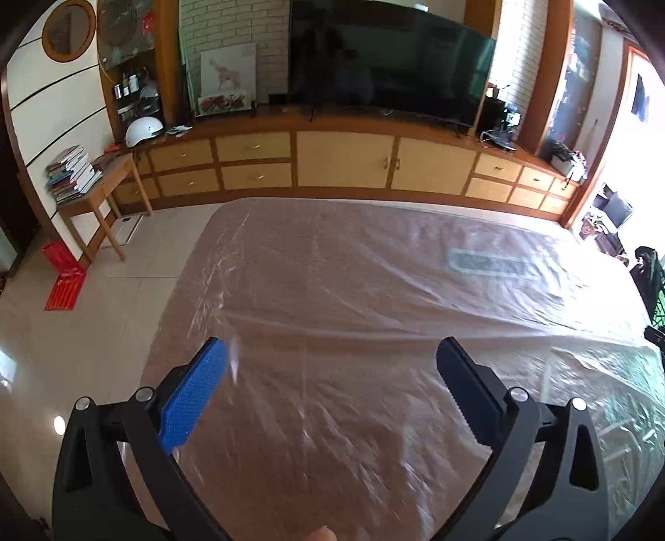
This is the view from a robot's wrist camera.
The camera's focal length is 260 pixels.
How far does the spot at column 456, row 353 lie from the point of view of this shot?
9.1 cm

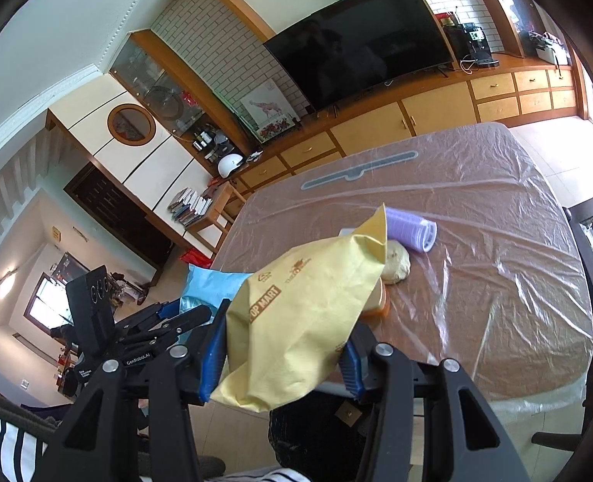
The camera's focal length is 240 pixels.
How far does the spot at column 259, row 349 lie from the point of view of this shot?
7.2 cm

